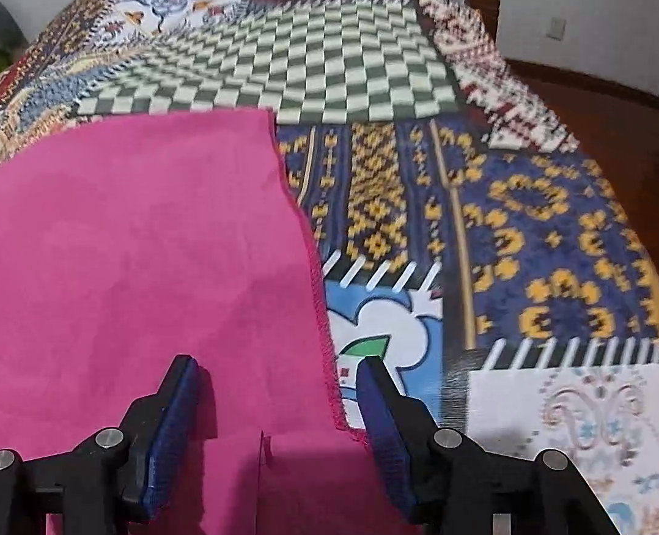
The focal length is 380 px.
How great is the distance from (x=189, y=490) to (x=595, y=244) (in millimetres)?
175

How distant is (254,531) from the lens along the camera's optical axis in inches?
2.97

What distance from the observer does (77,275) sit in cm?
12.9

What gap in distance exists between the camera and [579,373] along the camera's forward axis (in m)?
0.11

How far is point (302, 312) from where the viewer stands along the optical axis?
5.10 inches

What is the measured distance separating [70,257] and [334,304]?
0.372 ft

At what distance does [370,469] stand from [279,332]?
0.176ft

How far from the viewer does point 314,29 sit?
0.929 ft

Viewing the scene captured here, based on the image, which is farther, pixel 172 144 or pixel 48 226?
pixel 172 144

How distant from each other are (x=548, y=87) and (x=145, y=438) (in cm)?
173.4

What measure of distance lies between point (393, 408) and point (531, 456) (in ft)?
0.20

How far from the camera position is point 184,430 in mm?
88

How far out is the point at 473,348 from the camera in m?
0.12

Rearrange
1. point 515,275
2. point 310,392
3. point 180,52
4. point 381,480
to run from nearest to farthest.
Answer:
point 381,480 → point 310,392 → point 515,275 → point 180,52

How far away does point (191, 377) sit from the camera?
0.10 meters

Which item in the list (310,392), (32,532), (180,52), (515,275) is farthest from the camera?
(180,52)

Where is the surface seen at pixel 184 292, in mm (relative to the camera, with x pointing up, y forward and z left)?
(-9, 128, 52)

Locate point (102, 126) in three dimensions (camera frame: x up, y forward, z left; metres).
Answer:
(0.091, 0.194, 0.139)

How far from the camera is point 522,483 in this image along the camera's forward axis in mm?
66

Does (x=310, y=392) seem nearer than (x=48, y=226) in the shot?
Yes

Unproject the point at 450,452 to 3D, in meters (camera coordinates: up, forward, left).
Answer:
(-0.040, 0.073, -0.028)

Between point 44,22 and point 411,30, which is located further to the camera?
point 44,22

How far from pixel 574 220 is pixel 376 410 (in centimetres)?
12.6
